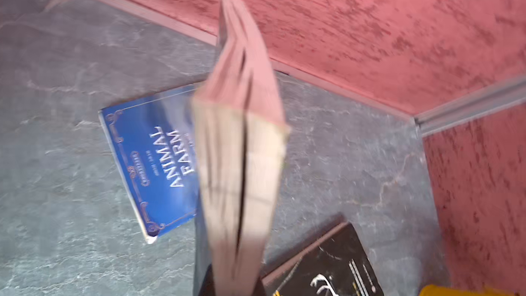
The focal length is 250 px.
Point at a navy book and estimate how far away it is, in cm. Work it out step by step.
Position in the image: (149, 124)
Endpoints: (147, 97), (182, 224)
Apparent size = √((182 − 147)² + (224 − 97)²) = 132 px
True size ≈ 14.7 cm
Depth = focal length × true size / apparent size = 250 × 14.7 / 132 = 27.8 cm
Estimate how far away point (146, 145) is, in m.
0.293
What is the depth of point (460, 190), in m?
0.484
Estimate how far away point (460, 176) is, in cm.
48.9
